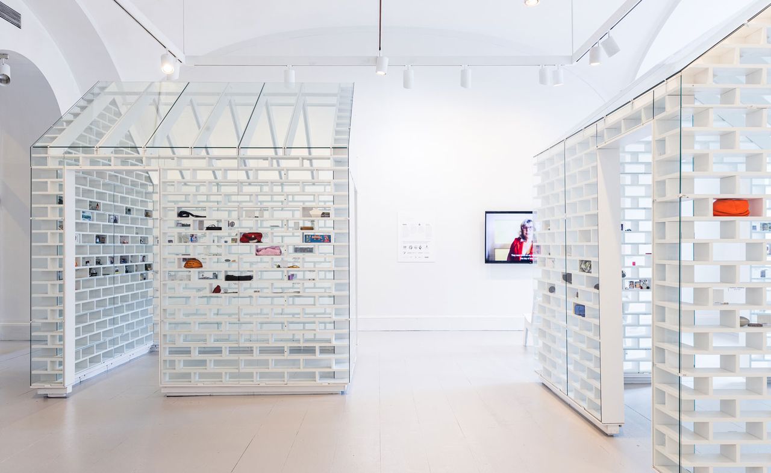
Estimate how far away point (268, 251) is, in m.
4.76
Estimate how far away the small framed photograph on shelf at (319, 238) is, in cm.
476.2
